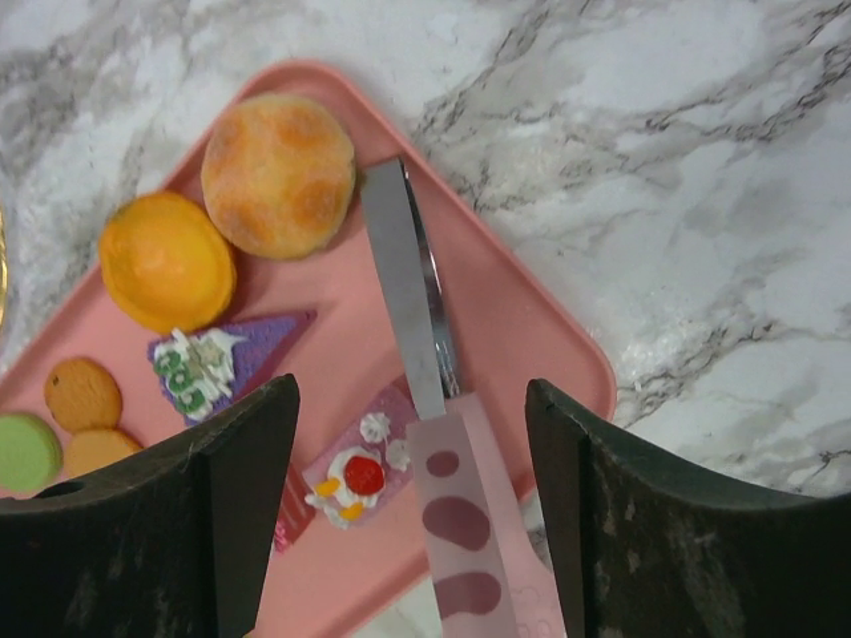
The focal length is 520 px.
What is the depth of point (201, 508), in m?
0.09
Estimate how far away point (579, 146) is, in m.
0.22
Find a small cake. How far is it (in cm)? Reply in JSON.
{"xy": [355, 477], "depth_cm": 20.1}
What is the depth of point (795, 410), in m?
0.23
